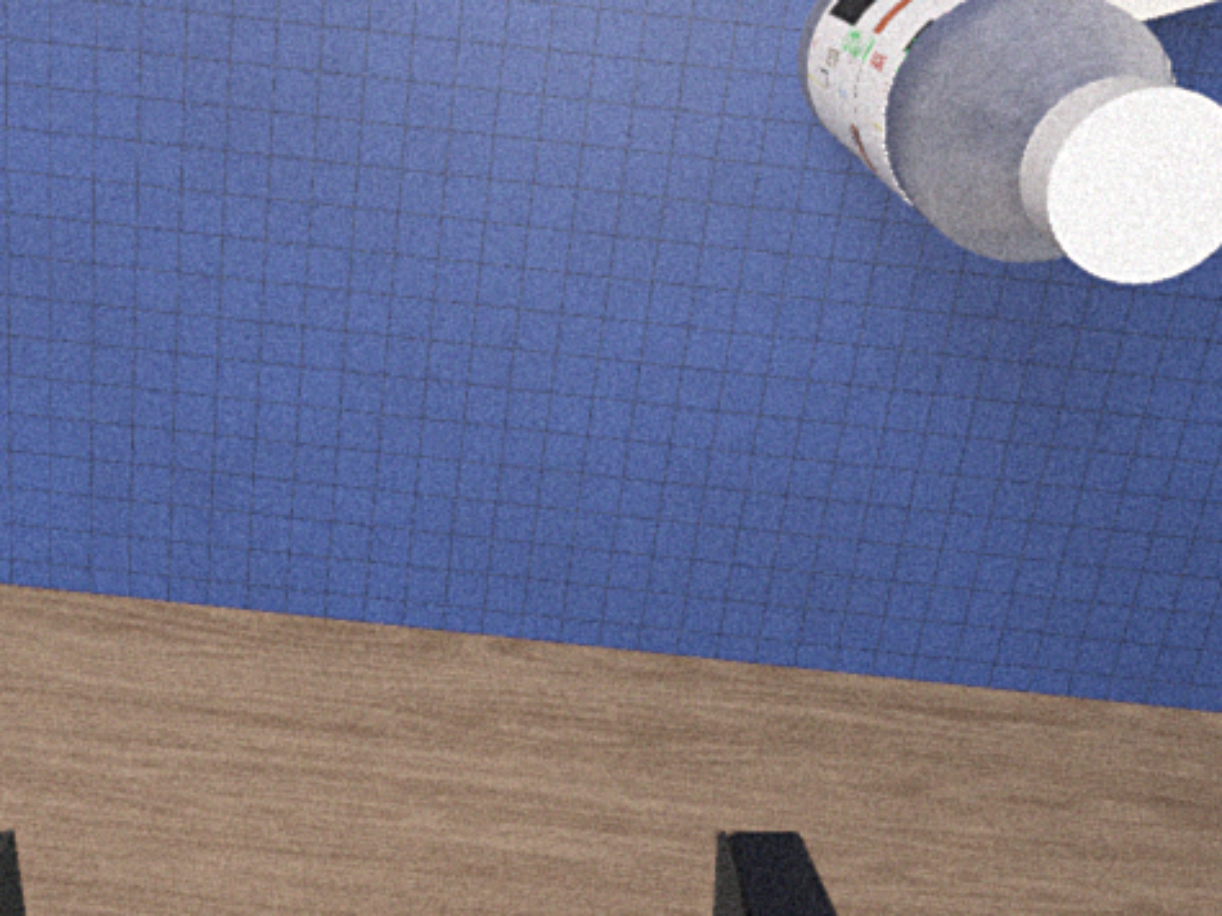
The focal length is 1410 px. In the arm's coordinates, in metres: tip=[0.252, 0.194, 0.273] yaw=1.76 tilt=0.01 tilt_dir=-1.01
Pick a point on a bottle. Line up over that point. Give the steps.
Bottle: pixel (1022, 117)
Going straight down, the gripper lands at: (472, 214)
Error right in the picture ≈ 0.096 m
Error up in the picture ≈ 0.049 m
Picture right, in the arm's axes = (cos(yaw), sin(yaw)) = (cos(1.76), sin(1.76)) = (-0.188, 0.982)
Picture up, in the arm's axes = (-sin(yaw), cos(yaw)) = (-0.982, -0.188)
Move = error right × picture right + error up × picture up = 0.096 × (-0.188, 0.982) + 0.049 × (-0.982, -0.188) = (-0.066, 0.085) m
Target = tip + move = (0.252, 0.194) + (-0.066, 0.085) = (0.186, 0.279) m
Length of the move = √((-0.066)² + 0.085²) = 0.108 m
Lined up to begin with (within 0.02 m)? 0.108 ≥ 0.02, so no
